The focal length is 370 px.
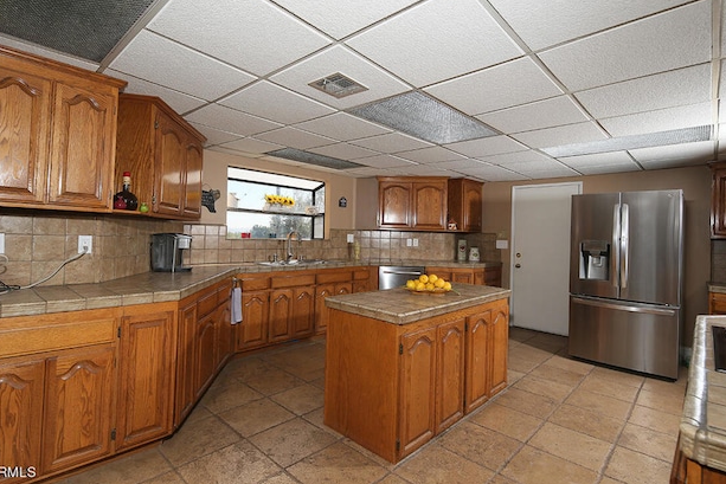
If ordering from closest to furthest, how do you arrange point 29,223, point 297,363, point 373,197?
point 29,223 < point 297,363 < point 373,197

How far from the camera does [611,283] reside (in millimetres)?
3750

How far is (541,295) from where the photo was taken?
17.1ft

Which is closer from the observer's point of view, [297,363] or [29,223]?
[29,223]

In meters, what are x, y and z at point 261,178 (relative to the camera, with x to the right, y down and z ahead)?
(-1.29, -0.81, 4.64)

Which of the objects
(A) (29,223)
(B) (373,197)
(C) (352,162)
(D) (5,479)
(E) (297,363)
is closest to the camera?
(D) (5,479)

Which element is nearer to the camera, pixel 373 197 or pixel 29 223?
pixel 29 223

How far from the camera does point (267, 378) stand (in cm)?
328

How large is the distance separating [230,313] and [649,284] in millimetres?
4082

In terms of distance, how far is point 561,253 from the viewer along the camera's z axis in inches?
199

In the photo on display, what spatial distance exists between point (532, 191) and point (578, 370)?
105 inches

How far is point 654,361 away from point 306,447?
3.44 metres

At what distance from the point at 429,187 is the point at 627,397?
10.9 ft

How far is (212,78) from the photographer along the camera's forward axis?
2.19 m

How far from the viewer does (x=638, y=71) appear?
1965mm

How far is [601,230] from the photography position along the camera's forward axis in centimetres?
380

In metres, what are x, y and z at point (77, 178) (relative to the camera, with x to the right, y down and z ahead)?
(-1.66, -0.37, 2.13)

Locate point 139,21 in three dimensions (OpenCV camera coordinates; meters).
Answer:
(-1.00, -0.98, 1.63)

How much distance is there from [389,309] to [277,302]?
219 centimetres

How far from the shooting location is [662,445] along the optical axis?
2329 millimetres

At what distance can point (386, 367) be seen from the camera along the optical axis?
6.73 ft

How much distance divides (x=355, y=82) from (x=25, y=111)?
1778 millimetres

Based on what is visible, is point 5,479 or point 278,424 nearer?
point 5,479
